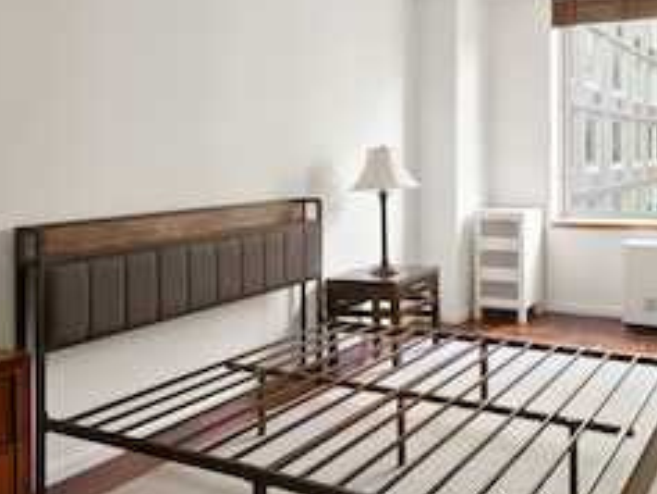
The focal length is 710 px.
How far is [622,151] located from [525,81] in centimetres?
105

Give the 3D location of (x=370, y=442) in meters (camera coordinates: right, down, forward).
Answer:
(0.22, 0.83, 3.18)

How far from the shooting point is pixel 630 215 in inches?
210

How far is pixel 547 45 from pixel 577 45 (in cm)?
36

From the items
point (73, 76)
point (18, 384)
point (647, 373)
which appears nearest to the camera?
point (18, 384)

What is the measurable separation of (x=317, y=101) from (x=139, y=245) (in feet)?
5.02

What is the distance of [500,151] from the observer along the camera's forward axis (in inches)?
222

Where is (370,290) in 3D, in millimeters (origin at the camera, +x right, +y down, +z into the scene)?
(288, 232, 4193)

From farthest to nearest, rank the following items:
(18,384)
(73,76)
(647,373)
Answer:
(647,373), (73,76), (18,384)

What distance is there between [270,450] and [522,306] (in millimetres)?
2689

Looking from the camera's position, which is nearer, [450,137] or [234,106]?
[234,106]

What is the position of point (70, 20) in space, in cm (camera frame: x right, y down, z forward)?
(-101, -95, 315)

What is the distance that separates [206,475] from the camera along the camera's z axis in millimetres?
3197

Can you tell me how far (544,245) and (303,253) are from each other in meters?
2.33

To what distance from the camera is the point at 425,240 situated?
5.40 meters

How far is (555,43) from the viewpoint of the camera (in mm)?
5274

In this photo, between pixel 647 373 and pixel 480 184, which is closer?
pixel 647 373

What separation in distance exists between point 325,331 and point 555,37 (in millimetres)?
3184

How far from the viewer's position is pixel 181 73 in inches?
142

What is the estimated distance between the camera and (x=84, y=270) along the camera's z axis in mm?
3114

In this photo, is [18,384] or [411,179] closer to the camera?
[18,384]

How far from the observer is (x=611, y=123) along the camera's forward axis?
5588mm

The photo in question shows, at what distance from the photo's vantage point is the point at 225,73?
12.6 ft
